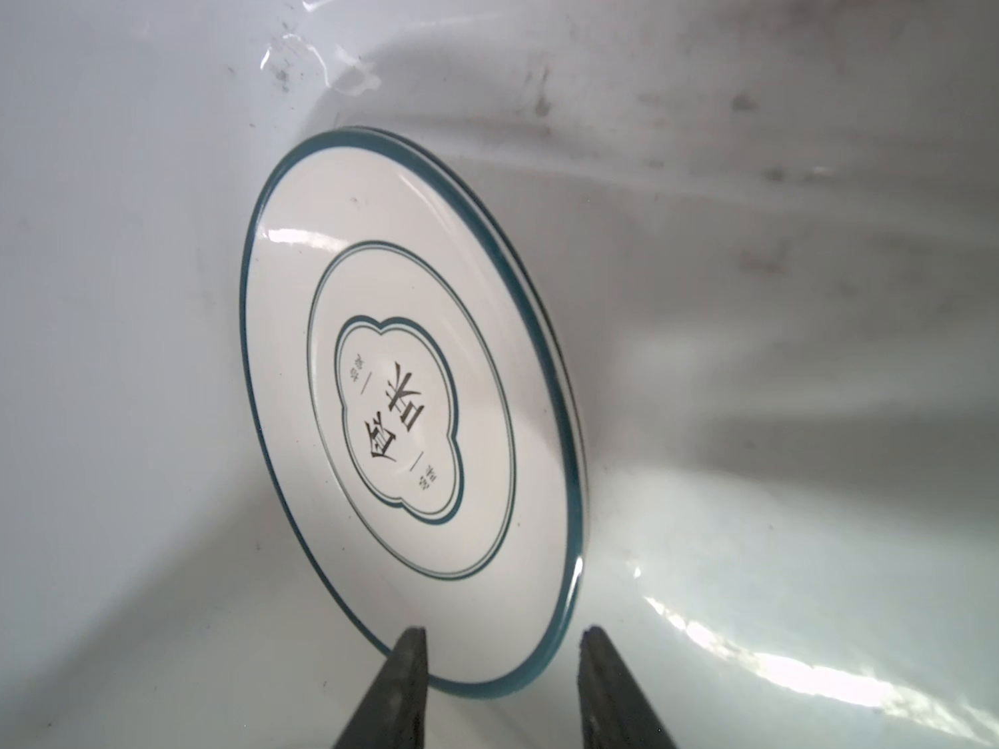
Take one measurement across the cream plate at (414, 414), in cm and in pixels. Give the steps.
True size ≈ 16.3 cm
Opposite edges: (331, 131), (498, 695)
Size in pixels = √((498 - 331)² + (695 - 131)²) = 588 px
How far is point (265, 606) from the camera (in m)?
0.242
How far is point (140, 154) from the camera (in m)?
0.157
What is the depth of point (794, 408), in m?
0.090
